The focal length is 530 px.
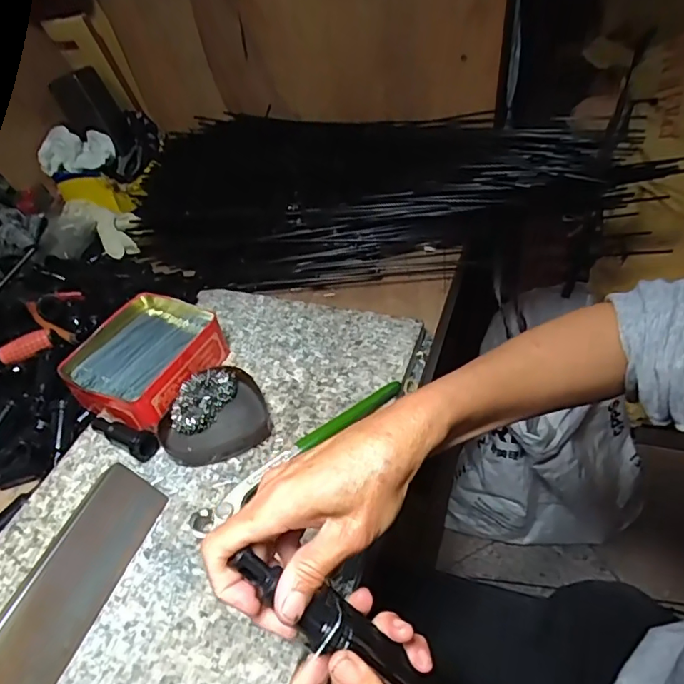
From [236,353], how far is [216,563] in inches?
11.20

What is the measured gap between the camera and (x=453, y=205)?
621 millimetres

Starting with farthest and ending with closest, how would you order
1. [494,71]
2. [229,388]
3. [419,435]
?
[494,71], [229,388], [419,435]

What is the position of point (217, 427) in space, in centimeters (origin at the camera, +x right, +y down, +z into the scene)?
(-10.9, 7.5, 46.2)

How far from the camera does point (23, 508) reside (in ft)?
1.394

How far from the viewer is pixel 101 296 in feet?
1.884

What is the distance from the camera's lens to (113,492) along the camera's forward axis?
39.7 cm

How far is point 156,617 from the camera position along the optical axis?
0.355m

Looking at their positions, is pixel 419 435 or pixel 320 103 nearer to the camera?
pixel 419 435

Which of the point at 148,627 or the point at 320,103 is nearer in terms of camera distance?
the point at 148,627

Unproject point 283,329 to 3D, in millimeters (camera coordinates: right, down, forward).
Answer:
(-60, -13, 542)

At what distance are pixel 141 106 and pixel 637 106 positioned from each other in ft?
3.021

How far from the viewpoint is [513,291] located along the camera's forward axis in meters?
1.305

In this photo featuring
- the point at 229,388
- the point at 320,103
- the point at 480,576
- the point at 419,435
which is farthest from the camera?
the point at 480,576

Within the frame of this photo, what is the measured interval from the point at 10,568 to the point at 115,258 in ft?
1.329

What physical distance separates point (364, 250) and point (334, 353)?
6.89 inches

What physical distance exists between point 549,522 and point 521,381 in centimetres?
90.4

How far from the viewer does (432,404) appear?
280mm

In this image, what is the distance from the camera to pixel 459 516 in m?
1.127

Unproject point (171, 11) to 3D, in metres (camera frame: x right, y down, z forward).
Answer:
(-0.223, -0.432, 0.689)

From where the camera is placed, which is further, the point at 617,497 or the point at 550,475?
the point at 617,497

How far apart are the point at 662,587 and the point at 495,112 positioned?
3.181 ft

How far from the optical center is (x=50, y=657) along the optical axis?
1.097 feet
